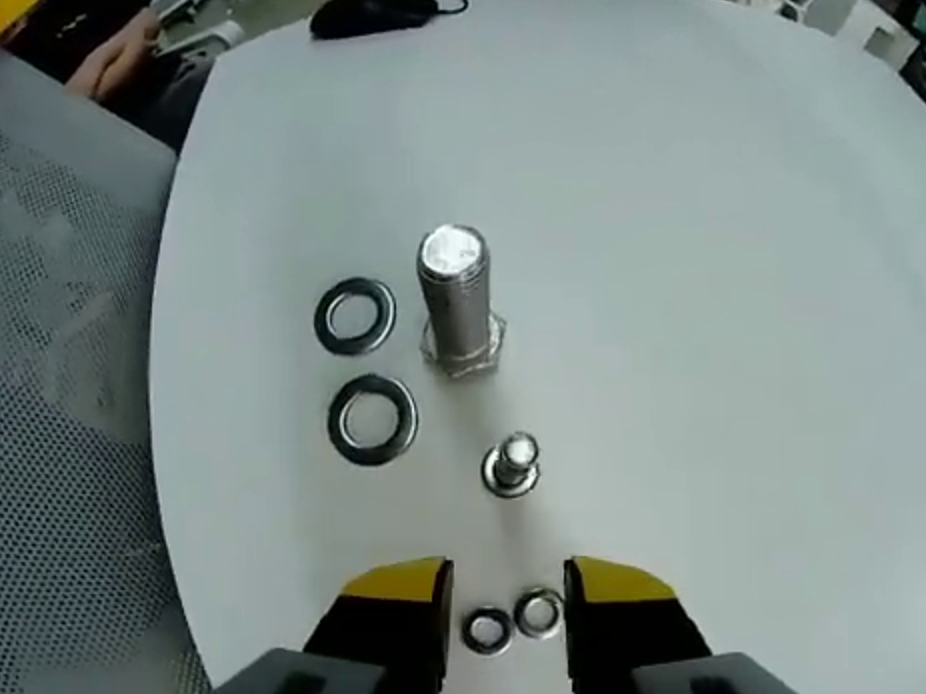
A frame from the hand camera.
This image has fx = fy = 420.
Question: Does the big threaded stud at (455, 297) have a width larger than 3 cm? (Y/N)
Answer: N

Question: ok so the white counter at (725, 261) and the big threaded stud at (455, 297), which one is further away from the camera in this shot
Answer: The more distant is the white counter.

